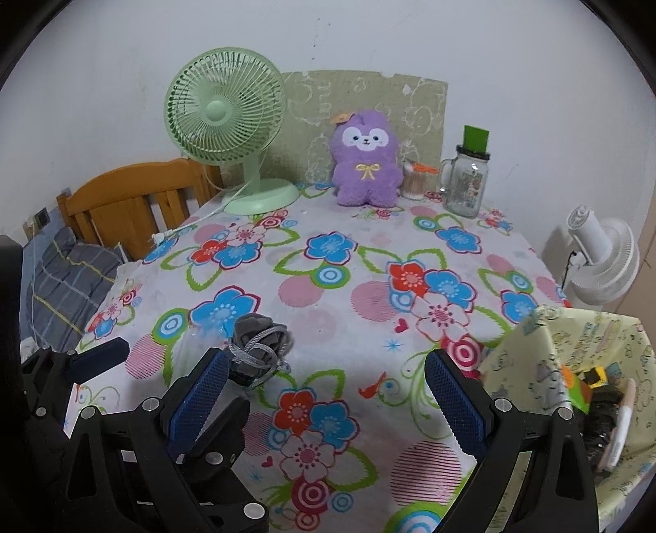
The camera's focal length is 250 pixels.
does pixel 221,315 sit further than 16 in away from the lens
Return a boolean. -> false
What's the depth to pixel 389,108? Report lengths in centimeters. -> 45.9 cm
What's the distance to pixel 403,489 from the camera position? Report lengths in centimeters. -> 13.0 cm
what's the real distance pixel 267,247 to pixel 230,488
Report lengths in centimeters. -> 33.8 cm
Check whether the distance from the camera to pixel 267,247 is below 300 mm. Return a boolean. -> false
